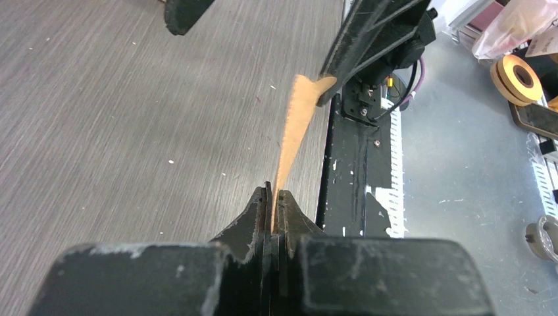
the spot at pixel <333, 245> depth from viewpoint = 34mm
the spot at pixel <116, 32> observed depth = 368mm
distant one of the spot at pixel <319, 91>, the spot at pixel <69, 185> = the spot at pixel <69, 185>
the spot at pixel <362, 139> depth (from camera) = 447mm
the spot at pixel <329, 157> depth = 413mm
